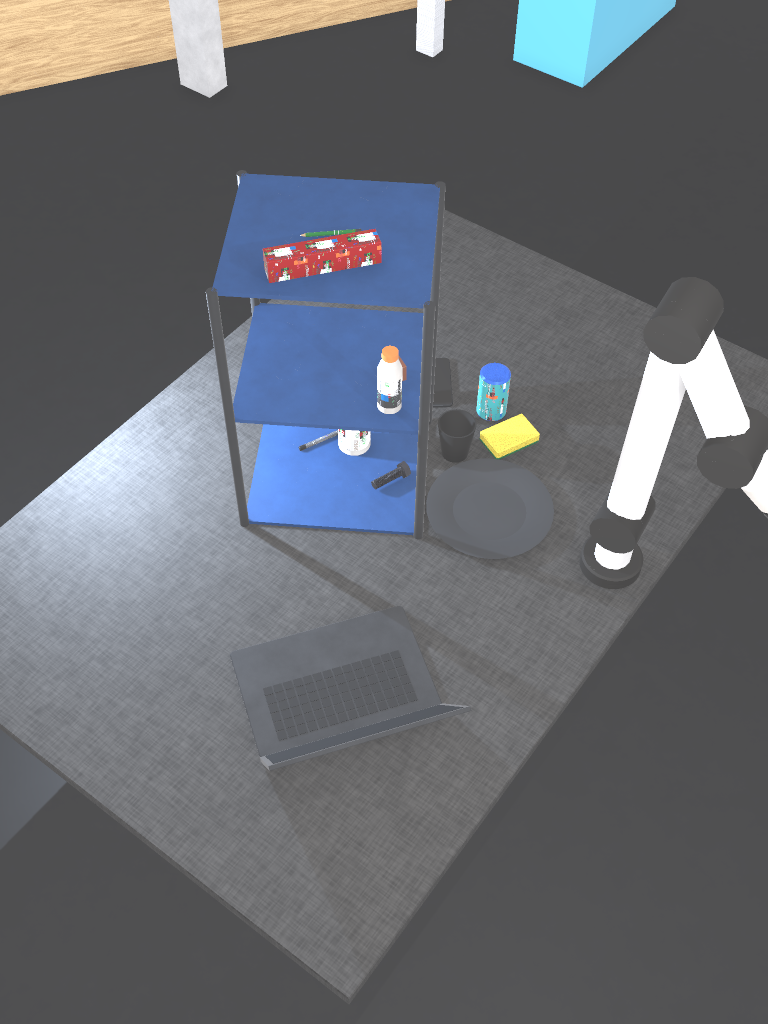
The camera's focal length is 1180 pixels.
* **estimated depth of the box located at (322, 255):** 6ft
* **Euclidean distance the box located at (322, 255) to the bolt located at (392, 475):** 2ft
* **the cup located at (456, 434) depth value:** 8ft
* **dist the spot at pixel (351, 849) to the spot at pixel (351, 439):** 3ft
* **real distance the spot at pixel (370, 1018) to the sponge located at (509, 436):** 4ft
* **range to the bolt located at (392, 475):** 8ft
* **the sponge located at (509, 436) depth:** 8ft
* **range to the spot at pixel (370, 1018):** 8ft
